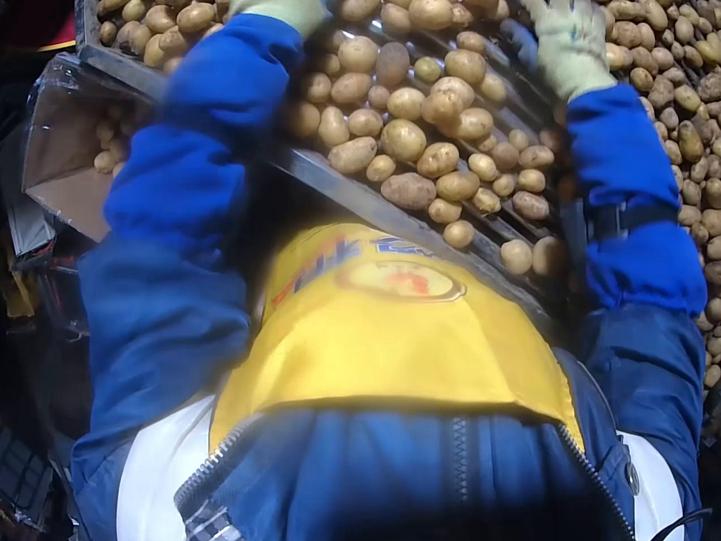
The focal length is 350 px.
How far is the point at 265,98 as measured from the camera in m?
0.251

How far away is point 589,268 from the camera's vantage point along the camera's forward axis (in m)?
0.270

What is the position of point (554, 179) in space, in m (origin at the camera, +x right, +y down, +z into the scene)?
(0.261, -0.129, 0.409)

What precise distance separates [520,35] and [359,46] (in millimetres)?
182

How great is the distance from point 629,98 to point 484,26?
0.666 ft

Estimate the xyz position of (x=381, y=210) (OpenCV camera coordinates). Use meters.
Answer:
(0.023, -0.067, 0.385)

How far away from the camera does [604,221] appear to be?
0.267 metres

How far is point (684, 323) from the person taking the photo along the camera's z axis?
177mm

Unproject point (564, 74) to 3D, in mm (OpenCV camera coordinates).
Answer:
(200, -206, 268)

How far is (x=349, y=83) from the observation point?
1.137 ft

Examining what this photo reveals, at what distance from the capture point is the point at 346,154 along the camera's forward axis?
1.201 ft

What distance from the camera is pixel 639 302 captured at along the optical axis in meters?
0.205

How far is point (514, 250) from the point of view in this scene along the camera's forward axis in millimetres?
425

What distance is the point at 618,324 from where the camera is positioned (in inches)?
8.11

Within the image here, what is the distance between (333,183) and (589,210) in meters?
0.272
